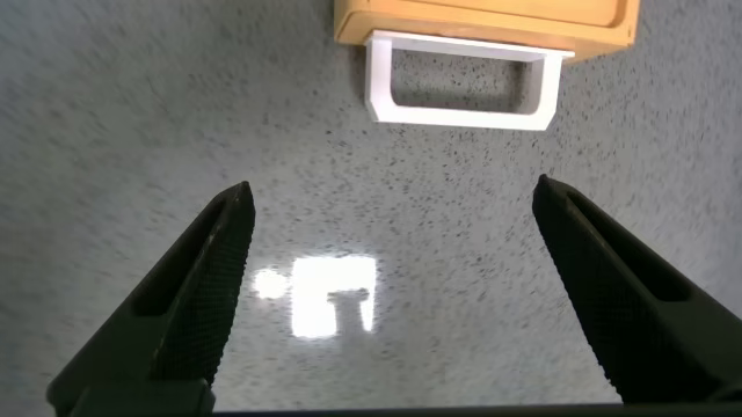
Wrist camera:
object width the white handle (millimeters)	57
